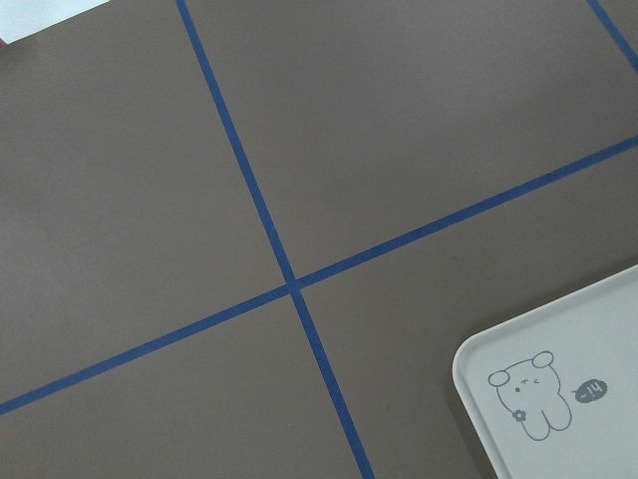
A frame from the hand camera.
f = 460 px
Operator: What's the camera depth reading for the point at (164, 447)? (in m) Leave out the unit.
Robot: 0.411
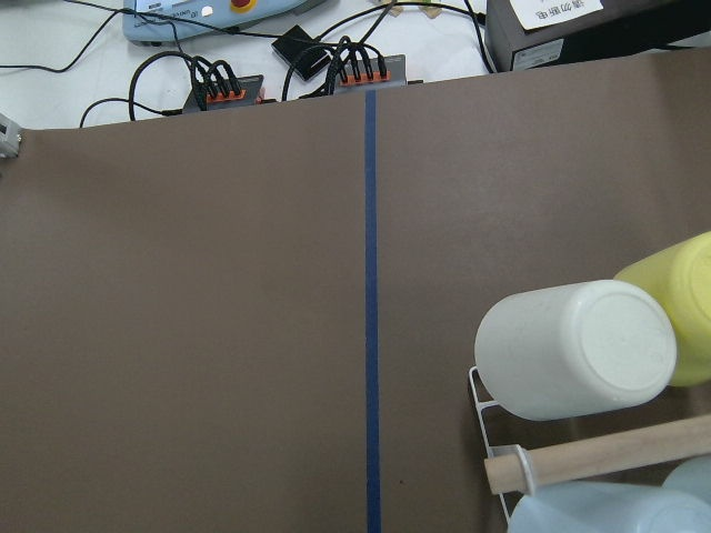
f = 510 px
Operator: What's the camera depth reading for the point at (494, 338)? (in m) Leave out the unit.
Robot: 0.282
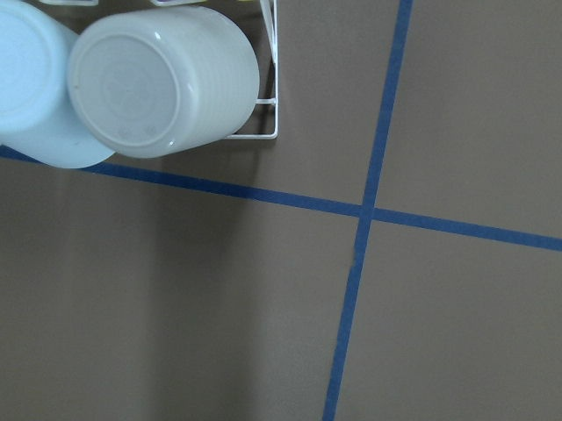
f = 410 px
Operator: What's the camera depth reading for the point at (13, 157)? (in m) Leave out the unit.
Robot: 0.331
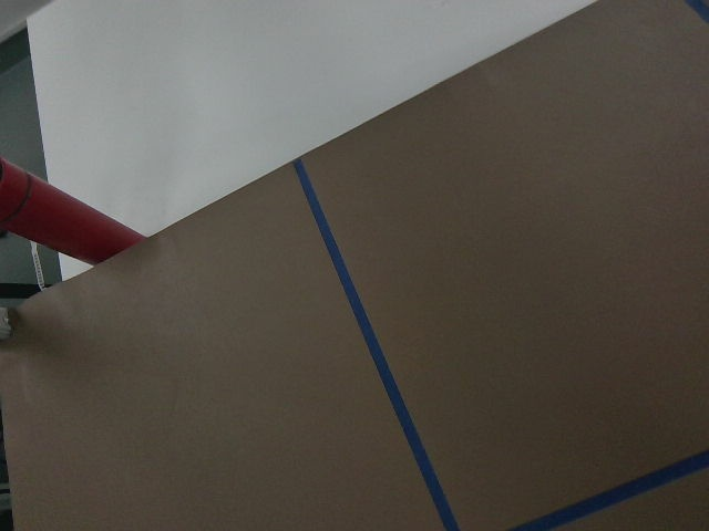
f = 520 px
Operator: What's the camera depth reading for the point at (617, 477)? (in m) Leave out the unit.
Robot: 0.368
